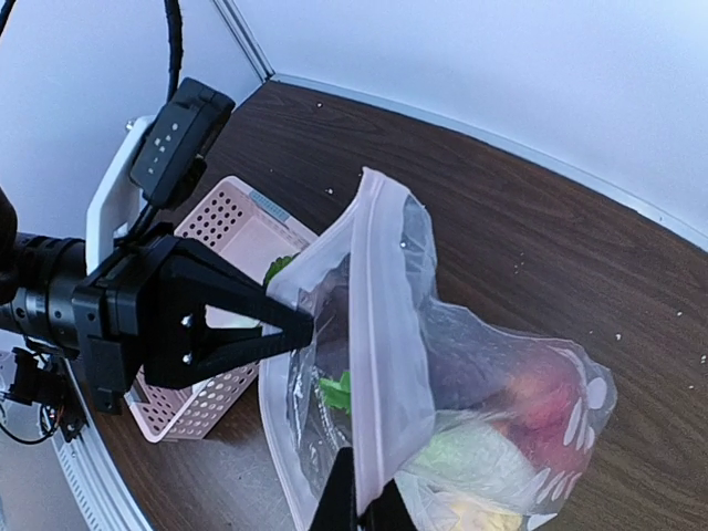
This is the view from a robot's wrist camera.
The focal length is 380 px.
Query: I want the one farther from the camera, the surface at (x=617, y=323) or the surface at (x=218, y=144).
Result: The surface at (x=218, y=144)
Query: Is the surface at (x=134, y=178) or is the surface at (x=520, y=63) the farther one from the camera?
Result: The surface at (x=520, y=63)
Query: Can you measure the surface at (x=531, y=210) to the surface at (x=516, y=59), in centimeters? A rough figure will do.
Result: Approx. 18 cm
Query: Say which is more distant from the camera: the surface at (x=392, y=512) or the surface at (x=531, y=210).
Result: The surface at (x=531, y=210)
Query: What's the as-the-crow-flies distance from the surface at (x=392, y=512) to the surface at (x=617, y=323), in centimeters? A rough figure will do.
Result: Approx. 38 cm
Query: How far away does the surface at (x=516, y=59) sit from the point where this was shot, in centimeters? A rough figure will do.
Result: Approx. 37 cm
